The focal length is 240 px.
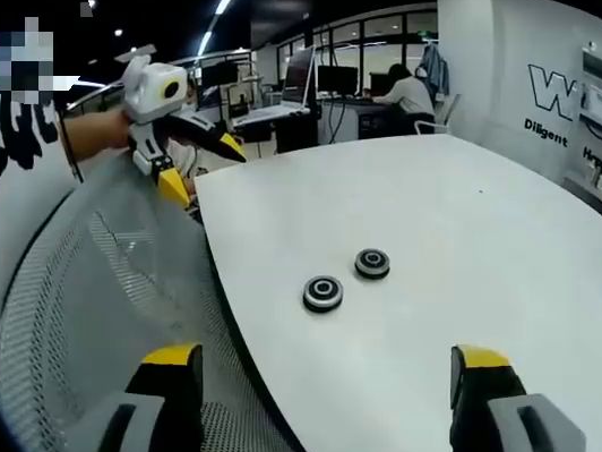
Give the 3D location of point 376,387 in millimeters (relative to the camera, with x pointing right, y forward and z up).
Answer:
(64, 167, -142)

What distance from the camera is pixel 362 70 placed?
3431 millimetres

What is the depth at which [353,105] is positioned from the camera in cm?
201.8

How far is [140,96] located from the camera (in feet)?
0.651

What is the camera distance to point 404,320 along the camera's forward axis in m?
0.223

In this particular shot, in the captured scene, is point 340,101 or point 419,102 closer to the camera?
point 419,102

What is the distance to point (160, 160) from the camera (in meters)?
0.244

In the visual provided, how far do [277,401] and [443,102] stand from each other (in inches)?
104.70

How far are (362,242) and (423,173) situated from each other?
13.90 inches

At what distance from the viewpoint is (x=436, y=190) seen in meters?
0.472

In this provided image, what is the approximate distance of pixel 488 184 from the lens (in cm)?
50.6

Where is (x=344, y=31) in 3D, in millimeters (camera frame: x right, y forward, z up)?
(715, 3313, 3656)

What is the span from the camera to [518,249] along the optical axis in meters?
0.285

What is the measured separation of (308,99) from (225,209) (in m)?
0.609

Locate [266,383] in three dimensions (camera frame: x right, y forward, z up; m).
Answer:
(-0.034, 0.181, -0.141)

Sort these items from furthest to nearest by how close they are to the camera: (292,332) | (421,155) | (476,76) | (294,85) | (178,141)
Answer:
1. (476,76)
2. (294,85)
3. (421,155)
4. (178,141)
5. (292,332)

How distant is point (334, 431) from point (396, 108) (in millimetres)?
2359

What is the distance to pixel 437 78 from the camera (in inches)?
68.90

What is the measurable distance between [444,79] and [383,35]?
1932 mm

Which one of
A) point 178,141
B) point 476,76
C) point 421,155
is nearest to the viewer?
point 178,141

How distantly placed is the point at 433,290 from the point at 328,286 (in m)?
0.131

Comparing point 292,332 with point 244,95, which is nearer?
point 292,332
